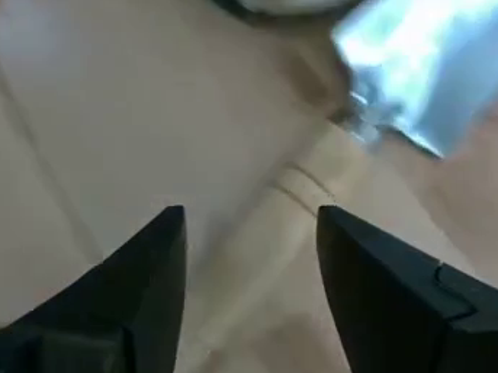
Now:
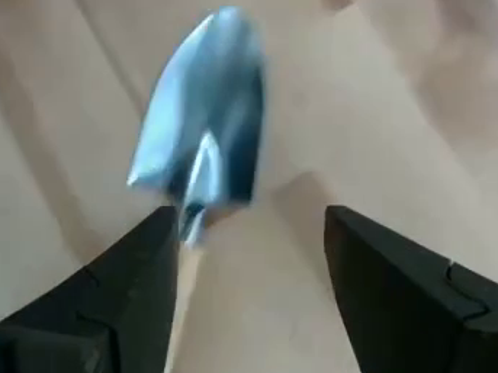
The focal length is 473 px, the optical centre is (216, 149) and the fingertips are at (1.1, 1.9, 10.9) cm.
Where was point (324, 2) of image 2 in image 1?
[298, 97]
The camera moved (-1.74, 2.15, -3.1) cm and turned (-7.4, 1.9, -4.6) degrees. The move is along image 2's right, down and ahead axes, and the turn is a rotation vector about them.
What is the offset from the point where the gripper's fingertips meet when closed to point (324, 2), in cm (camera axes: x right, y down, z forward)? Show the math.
In image 1: (298, 97)
Lens distortion: small
Corrected for the turn = (298, 97) rotated by (7.4, -1.9, 4.6) degrees = (290, 41)
Parallax in y = 41 − 2 = 39 px
Pixels from centre = 41 − 149 = -108 px
Depth = (focal length × move down − pixels from centre × move ahead) / parallax = (473 × 2.15 − (-108) × (-3.1)) / 39 = (1016.95 − 334.8) / 39 = 682.15 / 39 = 17.5 cm
Right of the camera = (x − centre x) × depth / focal length = (324 − 216) × 17.5 / 473 = 4.0 cm
Down from the camera = (y − centre y) × depth / focal length = (2 − 149) × 17.5 / 473 = -5.4 cm
Offset = (right, down, depth) − fingertips = (4.0, -5.4, 17.5) − (1.1, 1.9, 10.9) = (2.9, -7.3, 6.6) cm
Is that point where the fingertips would close? no
